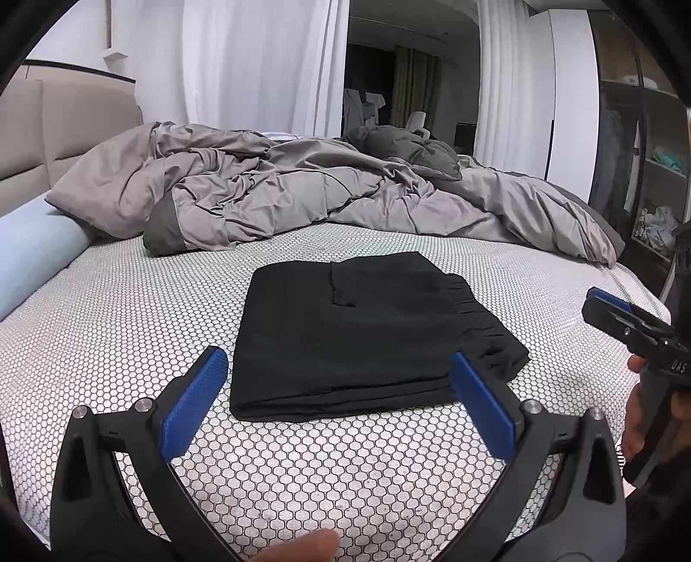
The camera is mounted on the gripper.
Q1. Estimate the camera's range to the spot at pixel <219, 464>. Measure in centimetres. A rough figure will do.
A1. Maybe 15 centimetres.

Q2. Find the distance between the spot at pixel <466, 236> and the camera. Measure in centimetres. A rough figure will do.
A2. About 71 centimetres from the camera.

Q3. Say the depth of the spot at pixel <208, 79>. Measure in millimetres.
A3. The camera is 1278 millimetres from the spot at pixel <208, 79>.

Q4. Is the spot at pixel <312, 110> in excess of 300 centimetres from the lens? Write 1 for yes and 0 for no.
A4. 0

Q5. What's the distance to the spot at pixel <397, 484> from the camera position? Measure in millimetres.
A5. Maybe 147 millimetres.

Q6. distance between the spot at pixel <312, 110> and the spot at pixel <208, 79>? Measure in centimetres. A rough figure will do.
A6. About 78 centimetres apart.

